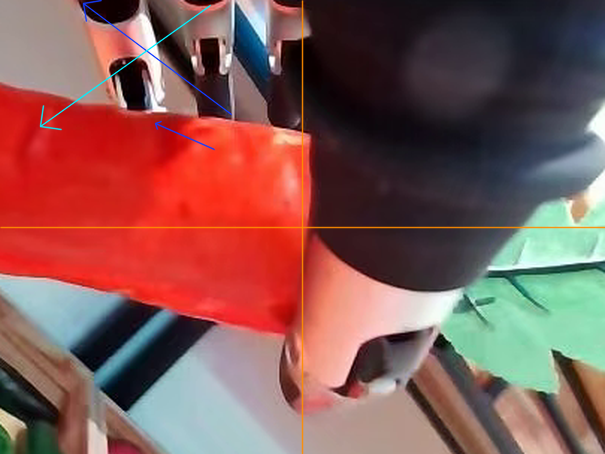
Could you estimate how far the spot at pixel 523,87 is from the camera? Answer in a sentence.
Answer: The z-distance from the camera to the spot at pixel 523,87 is 5.3 centimeters.
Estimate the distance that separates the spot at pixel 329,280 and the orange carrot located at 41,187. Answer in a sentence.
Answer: Going straight from the spot at pixel 329,280 to the orange carrot located at 41,187 covers 7.7 centimeters.
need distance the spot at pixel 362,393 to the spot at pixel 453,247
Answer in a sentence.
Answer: Taking depth into account, the spot at pixel 362,393 and the spot at pixel 453,247 are 4.5 centimeters apart.
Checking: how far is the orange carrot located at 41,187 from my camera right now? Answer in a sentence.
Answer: The orange carrot located at 41,187 sits 10.9 centimeters from the camera.
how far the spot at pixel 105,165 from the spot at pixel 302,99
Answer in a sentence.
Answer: Taking depth into account, the spot at pixel 105,165 and the spot at pixel 302,99 are 6.8 centimeters apart.
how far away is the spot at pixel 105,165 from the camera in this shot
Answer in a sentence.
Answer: The spot at pixel 105,165 lies at roughly 11.2 centimeters from the camera.
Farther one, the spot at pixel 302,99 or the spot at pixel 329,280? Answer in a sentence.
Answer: Between the spot at pixel 302,99 and the spot at pixel 329,280, the one lying at greater depth is the spot at pixel 329,280.
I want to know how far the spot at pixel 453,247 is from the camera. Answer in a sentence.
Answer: The camera is separated from the spot at pixel 453,247 by 7.3 centimeters.
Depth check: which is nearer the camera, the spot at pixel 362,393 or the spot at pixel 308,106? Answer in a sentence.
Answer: Comparing the spot at pixel 362,393 with the spot at pixel 308,106, the nearer to the camera is the spot at pixel 308,106.
